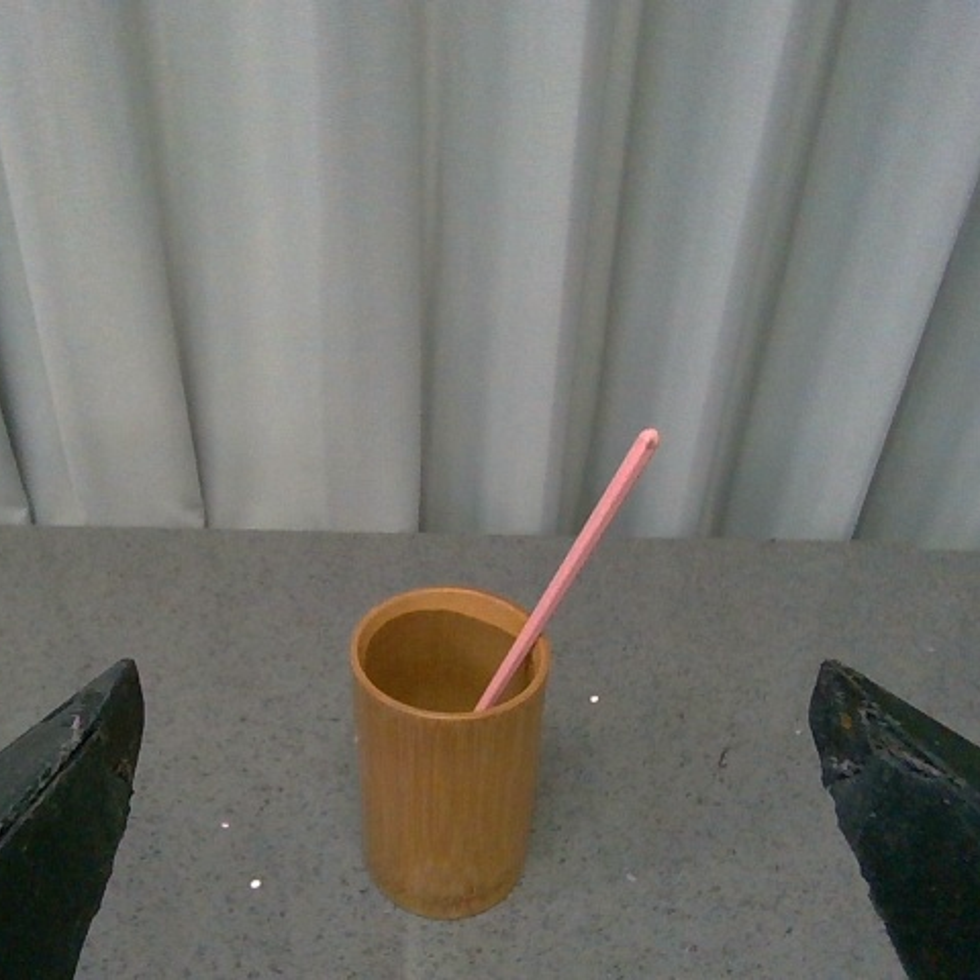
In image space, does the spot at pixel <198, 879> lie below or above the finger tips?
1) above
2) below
2
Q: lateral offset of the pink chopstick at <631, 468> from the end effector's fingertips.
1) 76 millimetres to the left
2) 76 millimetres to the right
2
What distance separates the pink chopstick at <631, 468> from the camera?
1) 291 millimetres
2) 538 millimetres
1
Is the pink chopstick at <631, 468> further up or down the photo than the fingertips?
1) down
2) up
2
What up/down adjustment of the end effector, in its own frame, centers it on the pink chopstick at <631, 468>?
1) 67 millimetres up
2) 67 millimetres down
2
